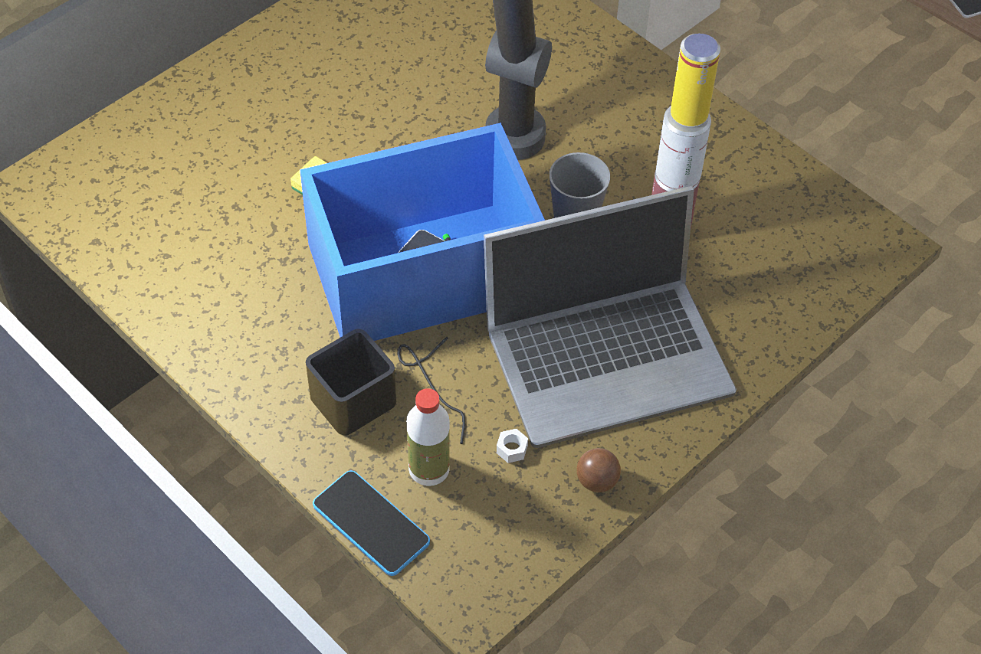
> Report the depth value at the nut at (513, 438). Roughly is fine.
Its depth is about 2.2 m.
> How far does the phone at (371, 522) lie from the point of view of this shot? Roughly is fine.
Somewhere near 2.2 m.
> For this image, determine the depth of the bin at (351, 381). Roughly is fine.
2.3 m from the camera.
